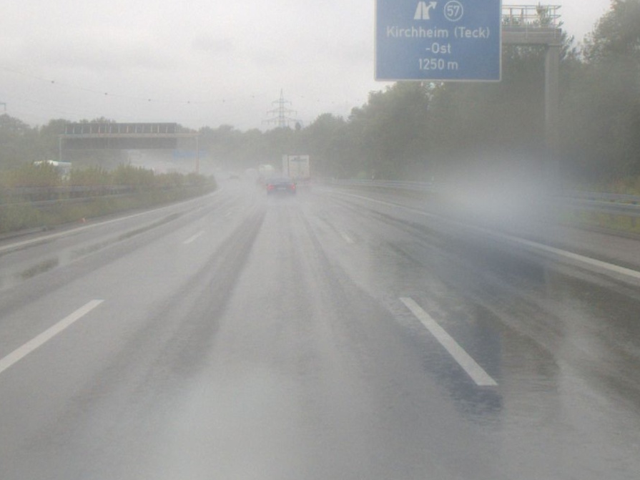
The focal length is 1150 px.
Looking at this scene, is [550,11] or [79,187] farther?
[550,11]

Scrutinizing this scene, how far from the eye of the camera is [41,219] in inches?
1324

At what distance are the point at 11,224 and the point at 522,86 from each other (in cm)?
2628

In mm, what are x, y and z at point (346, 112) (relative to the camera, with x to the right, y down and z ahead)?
(1155, -5269, 49936)

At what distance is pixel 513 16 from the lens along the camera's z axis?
49.2 m

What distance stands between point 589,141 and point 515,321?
26.5 ft

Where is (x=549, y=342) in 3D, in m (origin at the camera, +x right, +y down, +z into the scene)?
(9.87, 4.17, 49.97)

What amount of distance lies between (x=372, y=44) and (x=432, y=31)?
2638 mm

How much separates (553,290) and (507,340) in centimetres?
286

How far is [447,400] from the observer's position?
5017 centimetres

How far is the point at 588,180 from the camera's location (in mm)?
49333

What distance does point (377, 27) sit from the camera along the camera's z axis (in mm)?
49321

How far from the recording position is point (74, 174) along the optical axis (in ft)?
143

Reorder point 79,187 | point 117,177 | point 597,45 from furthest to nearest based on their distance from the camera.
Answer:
point 117,177 > point 597,45 > point 79,187

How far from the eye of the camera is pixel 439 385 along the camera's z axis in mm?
50188

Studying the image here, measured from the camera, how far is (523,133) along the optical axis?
49698 millimetres

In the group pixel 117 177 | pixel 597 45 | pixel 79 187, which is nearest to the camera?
pixel 79 187

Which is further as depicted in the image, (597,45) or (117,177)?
(117,177)

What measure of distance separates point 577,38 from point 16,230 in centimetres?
2715

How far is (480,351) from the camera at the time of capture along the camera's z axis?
50.3 metres

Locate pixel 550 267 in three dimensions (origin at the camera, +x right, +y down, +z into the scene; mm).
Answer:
(9856, 1083, 49533)

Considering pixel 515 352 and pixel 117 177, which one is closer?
pixel 515 352

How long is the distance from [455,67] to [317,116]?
6.25 m
